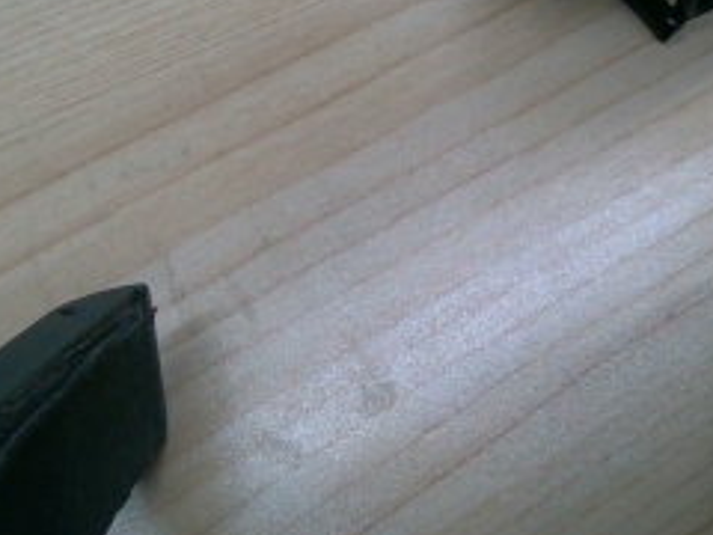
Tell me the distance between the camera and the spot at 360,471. 4.0 inches
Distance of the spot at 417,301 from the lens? 4.2 inches
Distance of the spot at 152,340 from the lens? 3.4 inches
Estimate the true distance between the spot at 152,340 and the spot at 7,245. 1.8 inches
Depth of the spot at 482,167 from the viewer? 4.4 inches
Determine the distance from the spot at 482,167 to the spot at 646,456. 2.1 inches
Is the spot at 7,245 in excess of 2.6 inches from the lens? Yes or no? yes
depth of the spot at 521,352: 4.1 inches
